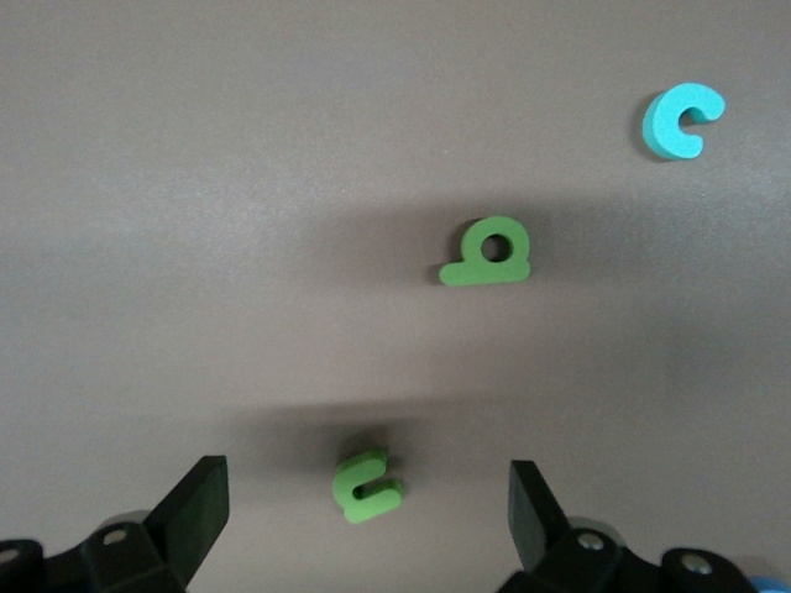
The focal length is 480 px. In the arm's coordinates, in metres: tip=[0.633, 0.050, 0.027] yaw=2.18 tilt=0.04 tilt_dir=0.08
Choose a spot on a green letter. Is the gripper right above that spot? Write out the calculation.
Green letter: pixel (365, 484)
Where the gripper would land: (374, 453)
Gap right in the image ≈ -0.005 m
Gap up in the image ≈ -0.017 m
Image right, in the arm's axes = (cos(yaw), sin(yaw)) = (cos(2.18), sin(2.18)) = (-0.572, 0.820)
Image up, in the arm's axes = (-sin(yaw), cos(yaw)) = (-0.820, -0.572)
Move = gap right × image right + gap up × image up = -0.005 × (-0.572, 0.820) + (-0.017) × (-0.820, -0.572) = (0.017, 0.006) m
Goal = tip + move = (0.633, 0.050) + (0.017, 0.006) = (0.650, 0.056) m
Length of the move = √(0.017² + 0.006²) = 0.018 m
Lined up (within 0.02 m)? 0.018 < 0.02, so yes
